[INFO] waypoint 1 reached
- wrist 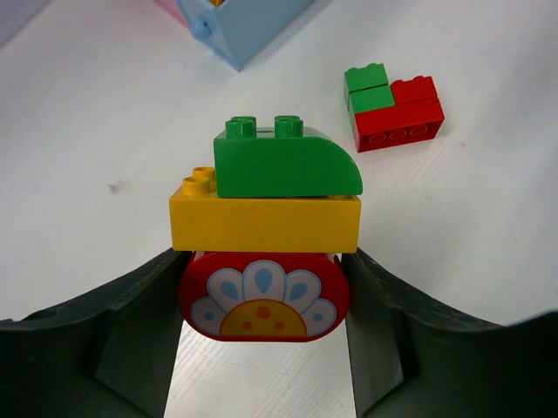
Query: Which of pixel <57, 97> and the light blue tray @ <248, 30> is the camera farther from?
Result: Farther: pixel <57, 97>
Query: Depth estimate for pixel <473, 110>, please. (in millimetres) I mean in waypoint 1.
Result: I'd estimate 277 mm.
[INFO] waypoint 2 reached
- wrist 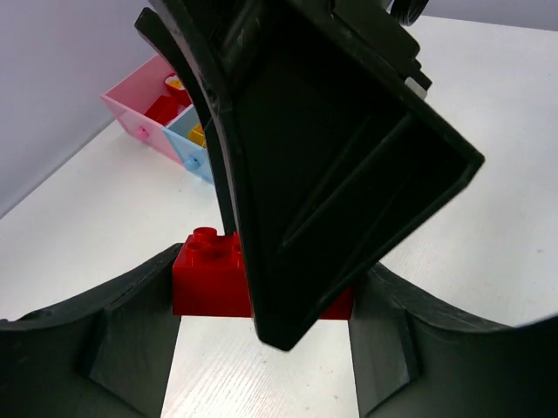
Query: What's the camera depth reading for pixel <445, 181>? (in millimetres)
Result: The camera is 82 mm from pixel <445, 181>.
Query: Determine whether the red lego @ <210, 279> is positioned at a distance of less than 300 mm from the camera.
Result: Yep
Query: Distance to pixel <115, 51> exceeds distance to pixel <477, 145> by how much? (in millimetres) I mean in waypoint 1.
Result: Around 97 mm deeper.
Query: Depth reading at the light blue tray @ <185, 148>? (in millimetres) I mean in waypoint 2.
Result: Maybe 402 mm.
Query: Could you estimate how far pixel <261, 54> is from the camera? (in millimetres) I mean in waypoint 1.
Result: Roughly 330 mm from the viewpoint.
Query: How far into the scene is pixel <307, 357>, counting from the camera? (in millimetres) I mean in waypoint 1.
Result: It's roughly 248 mm from the lens.
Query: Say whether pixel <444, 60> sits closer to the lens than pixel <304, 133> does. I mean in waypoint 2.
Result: Nope
